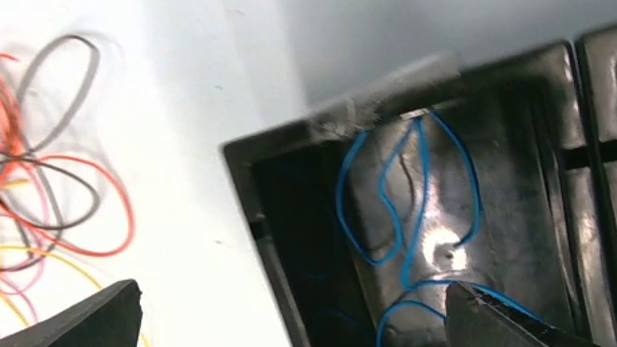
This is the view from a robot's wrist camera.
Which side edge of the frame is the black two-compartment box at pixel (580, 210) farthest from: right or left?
left
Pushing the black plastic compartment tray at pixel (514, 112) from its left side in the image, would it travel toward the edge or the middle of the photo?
the edge
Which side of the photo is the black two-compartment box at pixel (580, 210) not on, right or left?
left
